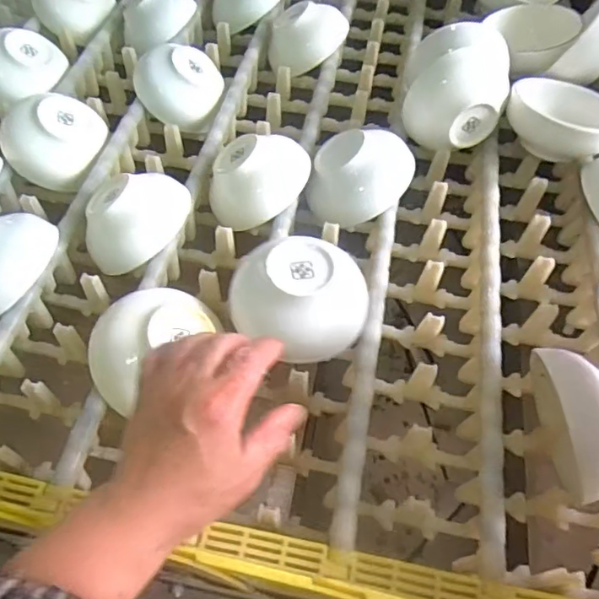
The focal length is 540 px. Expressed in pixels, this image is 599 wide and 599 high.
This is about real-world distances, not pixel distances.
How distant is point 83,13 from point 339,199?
1.548ft

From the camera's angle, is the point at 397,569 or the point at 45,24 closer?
the point at 397,569

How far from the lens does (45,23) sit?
2.371 ft

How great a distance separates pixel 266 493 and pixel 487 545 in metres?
0.360

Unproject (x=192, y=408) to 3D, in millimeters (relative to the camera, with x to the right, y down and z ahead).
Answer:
(-59, 61, 300)

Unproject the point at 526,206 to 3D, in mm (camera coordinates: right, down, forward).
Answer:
(247, -101, 586)

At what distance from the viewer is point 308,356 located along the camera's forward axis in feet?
1.409

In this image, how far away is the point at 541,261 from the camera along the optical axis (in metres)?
0.507

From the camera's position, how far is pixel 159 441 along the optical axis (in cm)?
29.6

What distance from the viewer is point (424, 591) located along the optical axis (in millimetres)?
347

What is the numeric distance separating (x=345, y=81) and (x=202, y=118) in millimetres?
224

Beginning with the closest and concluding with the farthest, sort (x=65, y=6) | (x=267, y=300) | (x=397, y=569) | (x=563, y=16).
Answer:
(x=397, y=569), (x=267, y=300), (x=563, y=16), (x=65, y=6)

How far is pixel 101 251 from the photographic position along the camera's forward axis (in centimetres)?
51.8

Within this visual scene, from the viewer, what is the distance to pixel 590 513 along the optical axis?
1.352 feet

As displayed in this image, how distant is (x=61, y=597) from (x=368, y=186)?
413 millimetres

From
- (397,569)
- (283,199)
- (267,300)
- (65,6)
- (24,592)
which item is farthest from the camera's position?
(65,6)

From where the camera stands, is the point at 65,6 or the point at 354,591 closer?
the point at 354,591

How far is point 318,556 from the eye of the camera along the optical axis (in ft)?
1.183

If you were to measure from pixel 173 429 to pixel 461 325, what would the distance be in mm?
318

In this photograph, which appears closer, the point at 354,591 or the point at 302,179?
the point at 354,591

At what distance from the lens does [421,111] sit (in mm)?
563

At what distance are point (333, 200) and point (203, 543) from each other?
336 mm

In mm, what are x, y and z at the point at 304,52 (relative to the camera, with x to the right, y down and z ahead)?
(6, -311, 680)
